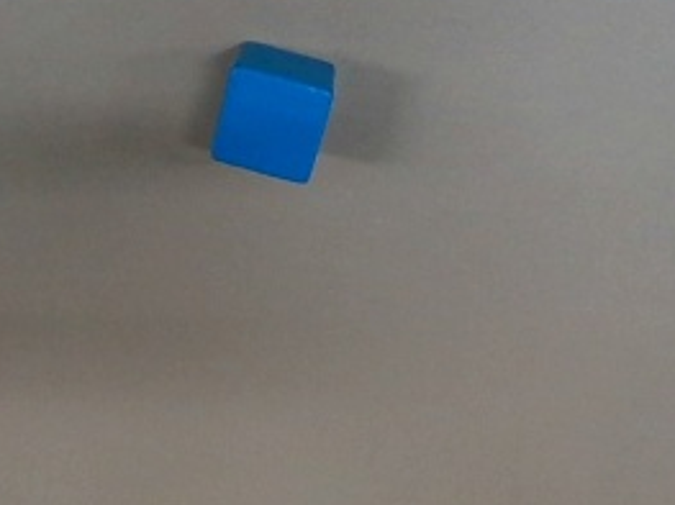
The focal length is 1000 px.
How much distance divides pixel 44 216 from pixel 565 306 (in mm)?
296

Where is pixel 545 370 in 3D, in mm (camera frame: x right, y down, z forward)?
(119, 68, 584)

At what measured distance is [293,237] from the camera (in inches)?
21.64

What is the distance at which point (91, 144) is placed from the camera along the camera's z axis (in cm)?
52.8

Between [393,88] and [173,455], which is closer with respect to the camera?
[393,88]

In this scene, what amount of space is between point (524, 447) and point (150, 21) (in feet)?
1.089

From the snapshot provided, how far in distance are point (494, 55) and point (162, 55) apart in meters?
0.169

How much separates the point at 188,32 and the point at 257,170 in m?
0.084

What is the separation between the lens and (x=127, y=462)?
62.0 cm

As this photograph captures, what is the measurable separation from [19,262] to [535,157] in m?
0.293

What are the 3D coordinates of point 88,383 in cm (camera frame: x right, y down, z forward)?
(-15.0, 7.8, 59.5)

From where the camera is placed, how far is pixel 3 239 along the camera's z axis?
55.4cm

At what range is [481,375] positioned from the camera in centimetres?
58.5

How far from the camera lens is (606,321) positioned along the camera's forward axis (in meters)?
0.568

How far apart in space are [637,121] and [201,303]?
258 mm

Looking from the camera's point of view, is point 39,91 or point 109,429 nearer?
point 39,91

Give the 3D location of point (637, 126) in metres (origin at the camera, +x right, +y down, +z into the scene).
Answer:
(0.155, -0.065, 0.518)

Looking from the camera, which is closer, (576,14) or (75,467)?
(576,14)

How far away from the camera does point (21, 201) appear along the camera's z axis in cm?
54.4

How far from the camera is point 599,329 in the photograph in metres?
0.571

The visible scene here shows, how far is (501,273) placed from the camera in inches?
21.90
